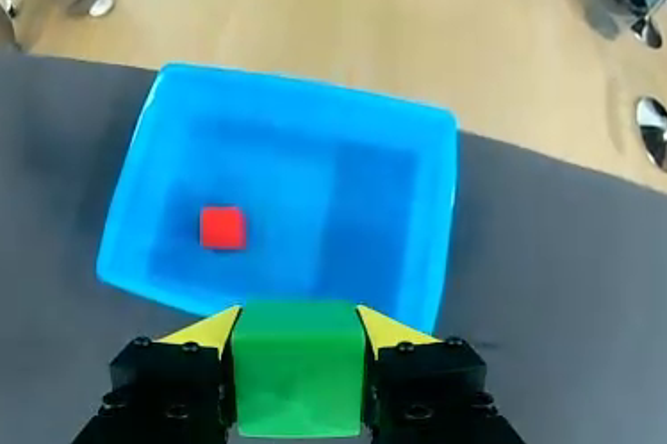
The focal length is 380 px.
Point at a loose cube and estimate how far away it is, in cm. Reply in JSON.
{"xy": [222, 229], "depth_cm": 27.0}
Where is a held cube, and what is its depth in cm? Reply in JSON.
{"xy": [298, 377], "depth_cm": 8.8}
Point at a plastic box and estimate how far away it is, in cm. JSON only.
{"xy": [443, 209], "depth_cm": 23.6}
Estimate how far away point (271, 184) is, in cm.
31.0
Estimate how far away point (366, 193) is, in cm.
30.8
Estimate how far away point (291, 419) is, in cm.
8.8
